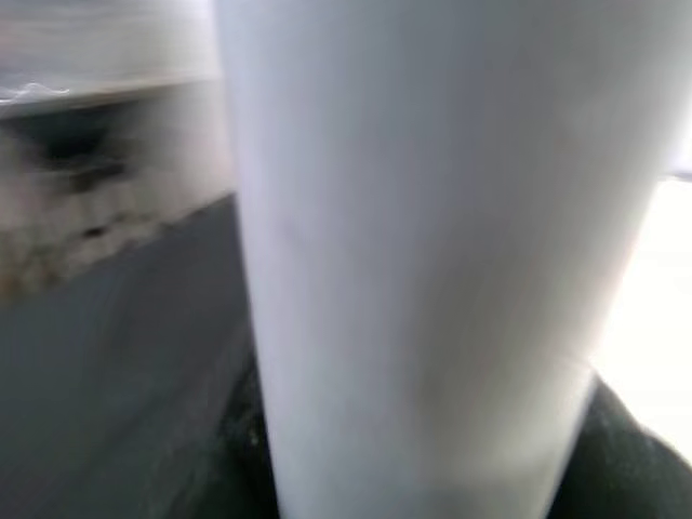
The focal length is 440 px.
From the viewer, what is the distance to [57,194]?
0.832 metres

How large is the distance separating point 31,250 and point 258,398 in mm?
978

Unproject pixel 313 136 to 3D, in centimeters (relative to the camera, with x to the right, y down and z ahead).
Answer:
(-0.3, -1.3, 4.8)

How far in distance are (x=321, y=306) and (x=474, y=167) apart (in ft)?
0.082

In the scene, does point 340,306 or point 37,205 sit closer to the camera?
point 340,306

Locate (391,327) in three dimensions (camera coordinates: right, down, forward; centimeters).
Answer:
(0.6, 0.9, 5.4)

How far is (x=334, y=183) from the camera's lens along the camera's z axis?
0.049m

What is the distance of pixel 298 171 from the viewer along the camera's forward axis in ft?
0.165

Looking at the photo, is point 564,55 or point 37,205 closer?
point 564,55

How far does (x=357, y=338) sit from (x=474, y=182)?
0.079 ft

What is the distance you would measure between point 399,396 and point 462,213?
0.086 feet

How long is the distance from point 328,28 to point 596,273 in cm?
4.3

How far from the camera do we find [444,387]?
0.057 meters

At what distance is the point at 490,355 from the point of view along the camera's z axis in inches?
2.18

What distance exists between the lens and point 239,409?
6.1cm

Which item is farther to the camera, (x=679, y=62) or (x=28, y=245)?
(x=28, y=245)

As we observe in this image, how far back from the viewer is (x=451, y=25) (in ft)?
0.132

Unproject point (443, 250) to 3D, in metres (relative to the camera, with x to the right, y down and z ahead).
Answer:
(0.011, 0.000, 0.049)

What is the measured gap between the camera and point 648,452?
59 mm

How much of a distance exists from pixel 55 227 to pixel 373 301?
0.975m

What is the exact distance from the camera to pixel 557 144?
0.149ft
